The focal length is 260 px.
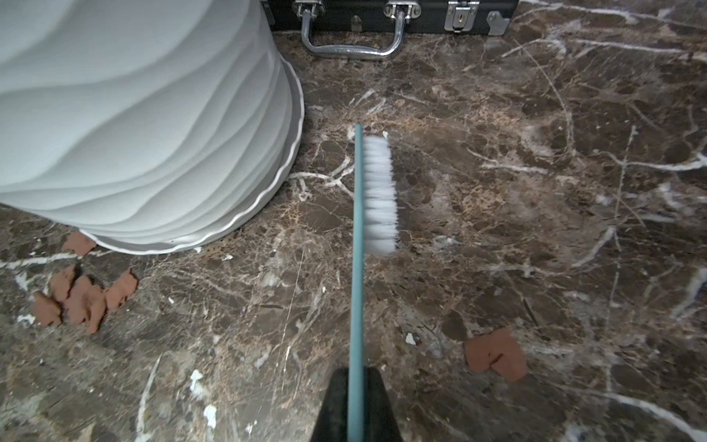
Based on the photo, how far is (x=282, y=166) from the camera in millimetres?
205

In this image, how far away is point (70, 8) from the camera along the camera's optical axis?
0.084 m

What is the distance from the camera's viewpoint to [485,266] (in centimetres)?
18.4

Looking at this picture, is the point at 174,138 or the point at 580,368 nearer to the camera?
the point at 174,138

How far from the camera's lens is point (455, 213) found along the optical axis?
201mm

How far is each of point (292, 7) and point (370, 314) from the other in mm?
283

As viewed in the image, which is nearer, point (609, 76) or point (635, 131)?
point (635, 131)

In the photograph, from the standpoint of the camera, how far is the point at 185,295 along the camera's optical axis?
19.9cm

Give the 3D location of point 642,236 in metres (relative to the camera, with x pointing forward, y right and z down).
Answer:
(0.180, 0.198, 0.010)

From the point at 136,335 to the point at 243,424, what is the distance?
104 mm

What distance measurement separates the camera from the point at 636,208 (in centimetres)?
18.8

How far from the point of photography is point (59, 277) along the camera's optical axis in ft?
0.695

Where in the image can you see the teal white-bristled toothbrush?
(357, 270)

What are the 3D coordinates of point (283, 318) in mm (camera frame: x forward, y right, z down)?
(185, -50, 65)

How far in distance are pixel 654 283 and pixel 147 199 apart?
312 millimetres

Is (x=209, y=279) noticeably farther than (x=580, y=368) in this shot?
Yes

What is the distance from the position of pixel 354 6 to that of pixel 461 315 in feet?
0.920

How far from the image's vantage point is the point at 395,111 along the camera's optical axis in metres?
0.243
